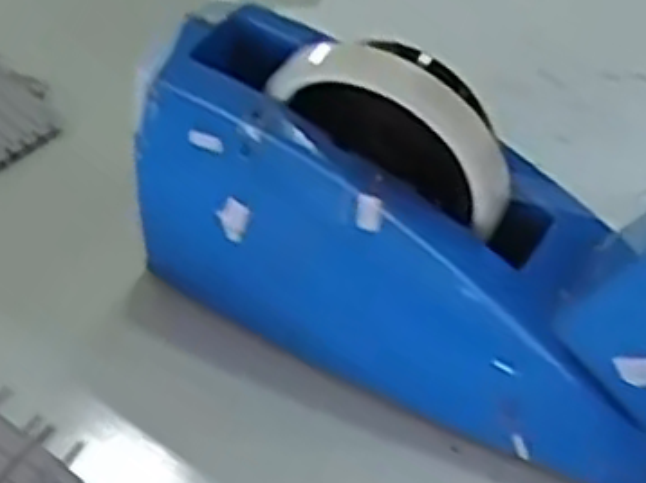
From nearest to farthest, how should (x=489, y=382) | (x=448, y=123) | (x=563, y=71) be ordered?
(x=448, y=123) < (x=489, y=382) < (x=563, y=71)

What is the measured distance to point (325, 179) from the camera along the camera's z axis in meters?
0.373

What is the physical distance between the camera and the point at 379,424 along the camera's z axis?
0.408 metres

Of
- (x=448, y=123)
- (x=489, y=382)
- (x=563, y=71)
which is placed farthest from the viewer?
(x=563, y=71)

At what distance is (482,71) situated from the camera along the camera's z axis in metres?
0.546

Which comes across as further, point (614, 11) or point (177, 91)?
point (614, 11)

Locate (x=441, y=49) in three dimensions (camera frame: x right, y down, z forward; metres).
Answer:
(0.059, -0.095, 0.558)

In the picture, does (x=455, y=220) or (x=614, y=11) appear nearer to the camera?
(x=455, y=220)

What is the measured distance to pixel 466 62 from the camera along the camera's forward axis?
55.1 centimetres

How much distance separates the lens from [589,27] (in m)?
0.550

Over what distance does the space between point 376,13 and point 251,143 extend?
22.1cm

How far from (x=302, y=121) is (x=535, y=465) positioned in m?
0.141

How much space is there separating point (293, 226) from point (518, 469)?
0.113 m

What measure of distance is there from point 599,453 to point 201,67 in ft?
0.613

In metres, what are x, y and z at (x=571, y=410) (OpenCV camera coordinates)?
(0.081, 0.055, 0.375)

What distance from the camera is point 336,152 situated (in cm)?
37.1

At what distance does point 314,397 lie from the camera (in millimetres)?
416

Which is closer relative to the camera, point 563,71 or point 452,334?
point 452,334

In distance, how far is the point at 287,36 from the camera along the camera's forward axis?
0.404 meters

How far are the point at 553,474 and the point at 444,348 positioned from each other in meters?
0.056

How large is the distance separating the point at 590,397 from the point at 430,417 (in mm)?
61

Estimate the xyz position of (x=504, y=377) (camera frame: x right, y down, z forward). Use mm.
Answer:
(60, 45, 380)

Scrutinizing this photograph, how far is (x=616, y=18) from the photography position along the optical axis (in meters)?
0.552
